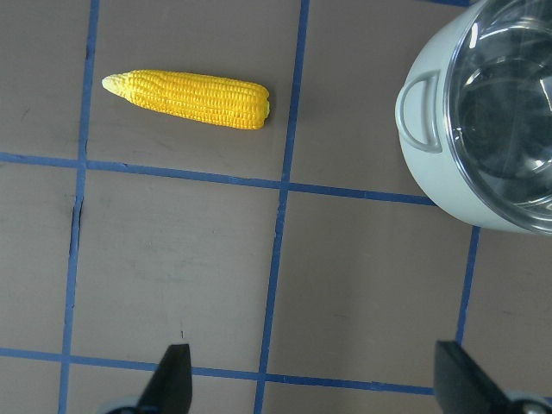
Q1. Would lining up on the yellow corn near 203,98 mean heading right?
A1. No

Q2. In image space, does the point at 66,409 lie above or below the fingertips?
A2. Below

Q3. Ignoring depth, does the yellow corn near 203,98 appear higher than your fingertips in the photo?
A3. Yes

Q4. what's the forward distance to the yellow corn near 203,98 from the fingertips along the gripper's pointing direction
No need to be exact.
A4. About 0.28 m

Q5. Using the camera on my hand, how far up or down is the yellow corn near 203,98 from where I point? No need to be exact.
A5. Up by 0.15 m

